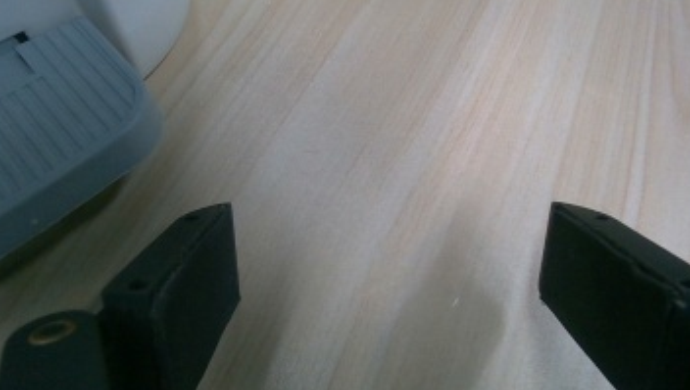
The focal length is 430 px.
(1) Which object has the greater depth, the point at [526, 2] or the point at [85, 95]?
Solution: The point at [526, 2]
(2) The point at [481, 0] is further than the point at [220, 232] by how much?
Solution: 77 mm
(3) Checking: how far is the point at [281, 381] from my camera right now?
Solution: 99 mm
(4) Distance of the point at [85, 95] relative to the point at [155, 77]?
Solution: 46 mm
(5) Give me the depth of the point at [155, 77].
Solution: 132 mm
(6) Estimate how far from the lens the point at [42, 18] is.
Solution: 94 mm
